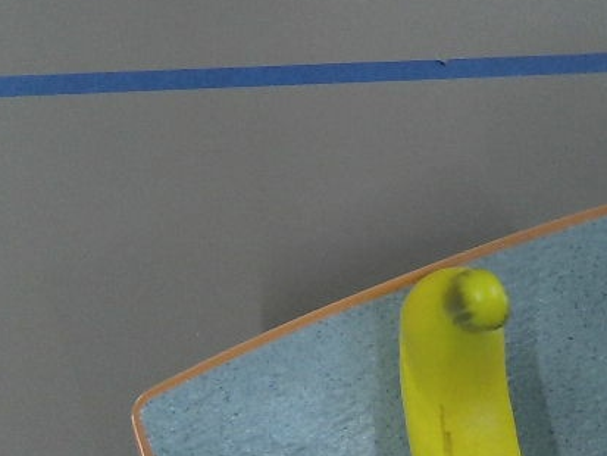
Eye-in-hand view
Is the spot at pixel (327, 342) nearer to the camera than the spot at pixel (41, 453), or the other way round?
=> spot at pixel (327, 342)
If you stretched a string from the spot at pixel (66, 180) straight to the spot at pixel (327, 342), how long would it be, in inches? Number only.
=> 5.9
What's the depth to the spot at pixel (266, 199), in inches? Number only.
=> 12.7
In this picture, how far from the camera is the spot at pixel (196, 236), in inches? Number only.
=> 12.5
